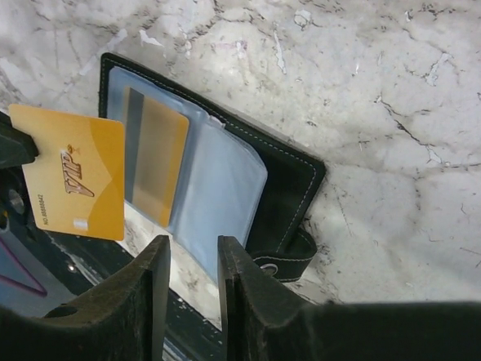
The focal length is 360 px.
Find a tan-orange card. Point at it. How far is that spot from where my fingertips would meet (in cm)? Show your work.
Where the fingertips would meet: pixel (194, 242), depth ≈ 14.9 cm
Tan-orange card: pixel (74, 175), depth ≈ 18.6 cm
Ahead = object depth − fingertip depth = 18.6 − 14.9 = 3.7 cm
Right of the fingertips ≈ -6.5 cm
Down from the fingertips ≈ -3.1 cm
Straight-line distance = √(ahead² + right² + down²) = √(3.7² + (-6.5)² + (-3.1)²) = 8.1 cm
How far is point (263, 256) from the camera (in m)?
0.168
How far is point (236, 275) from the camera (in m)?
0.097
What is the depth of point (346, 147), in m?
0.164
